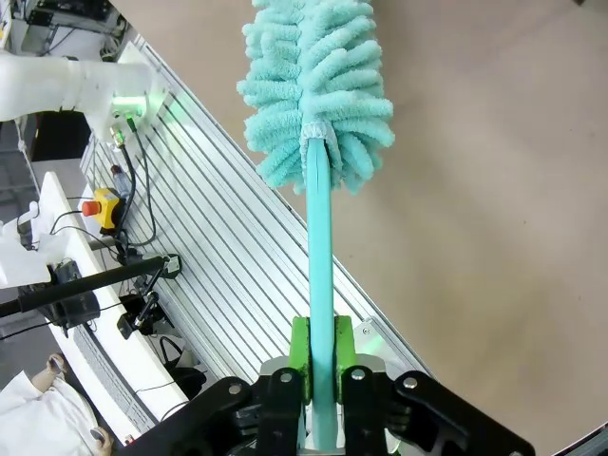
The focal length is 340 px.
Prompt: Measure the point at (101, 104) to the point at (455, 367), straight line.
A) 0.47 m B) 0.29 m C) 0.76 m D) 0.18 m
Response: C

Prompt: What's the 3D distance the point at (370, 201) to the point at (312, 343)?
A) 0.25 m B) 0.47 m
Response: A

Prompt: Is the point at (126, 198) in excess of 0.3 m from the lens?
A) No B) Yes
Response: B

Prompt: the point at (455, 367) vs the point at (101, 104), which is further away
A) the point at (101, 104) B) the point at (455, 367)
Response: A

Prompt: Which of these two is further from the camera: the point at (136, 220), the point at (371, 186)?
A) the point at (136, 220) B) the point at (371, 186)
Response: A

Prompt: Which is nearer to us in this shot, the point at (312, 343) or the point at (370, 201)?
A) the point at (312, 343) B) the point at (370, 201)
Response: A

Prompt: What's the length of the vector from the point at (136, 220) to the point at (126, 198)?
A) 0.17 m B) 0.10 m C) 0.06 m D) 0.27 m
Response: C

